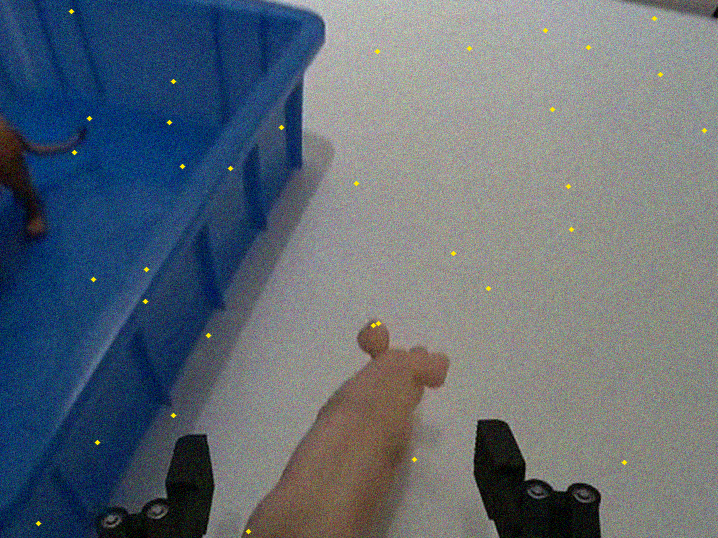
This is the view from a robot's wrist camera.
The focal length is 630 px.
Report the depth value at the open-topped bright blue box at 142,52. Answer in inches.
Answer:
12.2 in
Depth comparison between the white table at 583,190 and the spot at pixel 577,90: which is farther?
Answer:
the spot at pixel 577,90
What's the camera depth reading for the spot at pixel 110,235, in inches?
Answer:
11.0 in
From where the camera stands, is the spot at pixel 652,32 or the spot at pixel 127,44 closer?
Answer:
the spot at pixel 127,44
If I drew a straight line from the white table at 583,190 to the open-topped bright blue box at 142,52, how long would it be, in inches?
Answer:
9.1 in
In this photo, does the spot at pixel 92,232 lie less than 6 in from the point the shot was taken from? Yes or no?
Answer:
no
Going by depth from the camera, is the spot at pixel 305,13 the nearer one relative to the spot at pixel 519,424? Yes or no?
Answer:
no
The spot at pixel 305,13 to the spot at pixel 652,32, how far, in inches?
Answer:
10.7 in
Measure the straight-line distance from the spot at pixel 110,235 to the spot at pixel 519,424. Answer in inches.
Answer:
7.5 in
